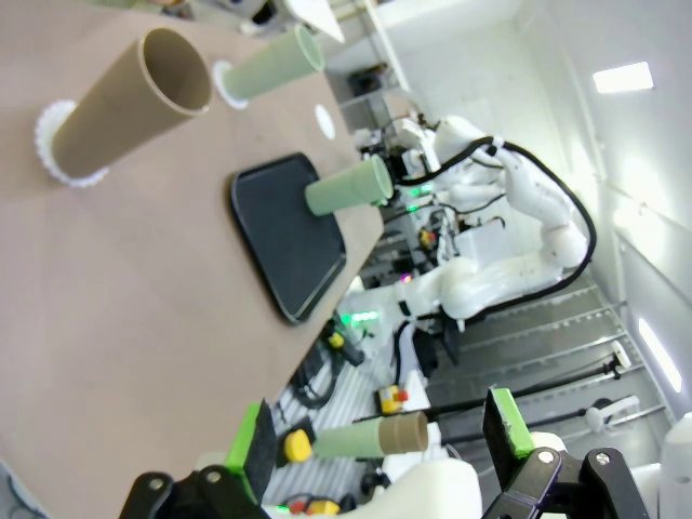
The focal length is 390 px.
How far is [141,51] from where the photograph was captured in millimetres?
225

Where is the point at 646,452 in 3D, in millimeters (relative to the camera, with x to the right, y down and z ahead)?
(2655, 1645, 2453)

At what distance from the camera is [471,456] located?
3.202 metres

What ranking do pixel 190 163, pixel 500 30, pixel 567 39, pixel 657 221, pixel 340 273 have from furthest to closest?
pixel 500 30, pixel 567 39, pixel 657 221, pixel 340 273, pixel 190 163

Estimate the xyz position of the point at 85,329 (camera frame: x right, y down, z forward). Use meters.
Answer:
(-0.237, 0.058, 0.303)

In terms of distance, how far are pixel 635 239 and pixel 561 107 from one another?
1979mm

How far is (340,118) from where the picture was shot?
1160mm

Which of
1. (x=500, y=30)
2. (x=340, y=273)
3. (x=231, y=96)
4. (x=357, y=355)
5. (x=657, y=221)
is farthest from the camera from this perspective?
(x=500, y=30)

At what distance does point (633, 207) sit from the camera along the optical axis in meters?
3.167

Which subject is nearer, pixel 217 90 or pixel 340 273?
pixel 217 90

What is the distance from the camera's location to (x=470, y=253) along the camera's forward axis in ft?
8.824

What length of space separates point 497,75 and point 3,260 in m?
5.697

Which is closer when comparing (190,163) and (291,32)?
(190,163)

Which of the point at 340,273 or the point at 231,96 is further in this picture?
the point at 340,273

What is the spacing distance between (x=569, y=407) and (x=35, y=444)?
4.197 metres

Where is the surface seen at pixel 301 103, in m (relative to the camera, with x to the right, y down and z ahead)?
(-0.108, -0.397, 0.903)

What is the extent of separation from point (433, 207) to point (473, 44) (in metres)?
3.363

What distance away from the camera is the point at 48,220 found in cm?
28.6

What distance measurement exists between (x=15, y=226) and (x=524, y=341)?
486.5 cm

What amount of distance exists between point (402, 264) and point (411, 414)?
2124 millimetres

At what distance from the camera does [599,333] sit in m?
4.009

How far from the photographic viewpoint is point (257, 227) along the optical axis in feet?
1.981

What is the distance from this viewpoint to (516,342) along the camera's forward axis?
437.5cm
